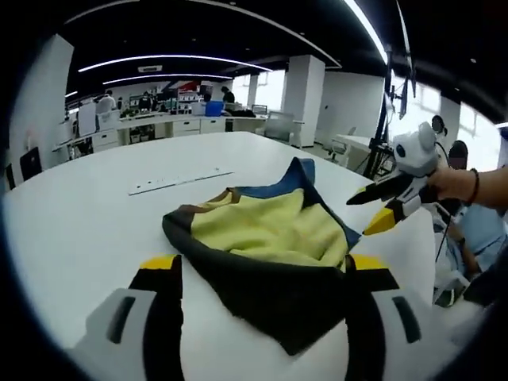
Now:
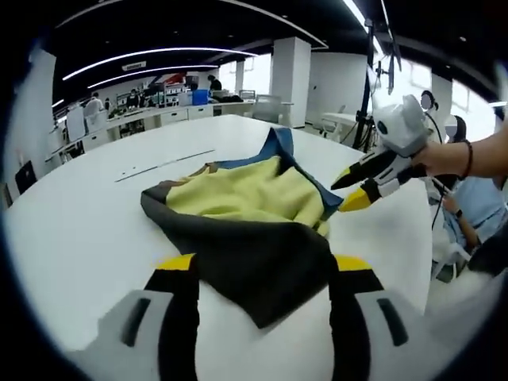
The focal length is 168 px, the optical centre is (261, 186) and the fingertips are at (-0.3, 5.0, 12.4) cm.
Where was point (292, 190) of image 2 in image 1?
[319, 230]
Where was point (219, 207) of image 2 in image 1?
[246, 241]
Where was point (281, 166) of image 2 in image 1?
[305, 200]
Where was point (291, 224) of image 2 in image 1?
[321, 268]
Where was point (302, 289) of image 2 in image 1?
[328, 321]
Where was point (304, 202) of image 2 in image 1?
[330, 242]
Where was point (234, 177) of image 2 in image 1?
[259, 209]
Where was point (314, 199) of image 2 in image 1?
[340, 239]
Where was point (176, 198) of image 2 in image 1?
[201, 227]
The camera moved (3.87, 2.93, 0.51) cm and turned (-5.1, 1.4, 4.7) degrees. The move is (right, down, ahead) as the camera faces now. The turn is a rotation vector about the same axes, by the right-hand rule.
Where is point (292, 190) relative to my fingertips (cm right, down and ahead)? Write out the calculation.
Match in image 1: (319, 230)
Lens distortion: too large to triangulate
Depth by eye ≈ 21.0 cm
Right of the camera = (x - centre x) * depth / focal length = (292 - 261) * 21.0 / 168 = 3.9 cm
Down from the camera = (y - centre y) * depth / focal length = (190 - 186) * 21.0 / 168 = 0.5 cm
Offset = (right, down, depth) - fingertips = (3.9, 0.5, 21.0) - (-0.3, 5.0, 12.4) = (4.2, -4.5, 8.6) cm
Would the fingertips close on that exact spot? no
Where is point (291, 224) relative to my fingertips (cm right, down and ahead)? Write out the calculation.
Match in image 1: (321, 268)
Lens distortion: too large to triangulate
Depth by eye ≈ 14.6 cm
Right of the camera = (x - centre x) * depth / focal length = (291 - 261) * 14.6 / 168 = 2.6 cm
Down from the camera = (y - centre y) * depth / focal length = (224 - 186) * 14.6 / 168 = 3.3 cm
Offset = (right, down, depth) - fingertips = (2.6, 3.3, 14.6) - (-0.3, 5.0, 12.4) = (2.9, -1.7, 2.2) cm
Would the fingertips close on that exact spot? no
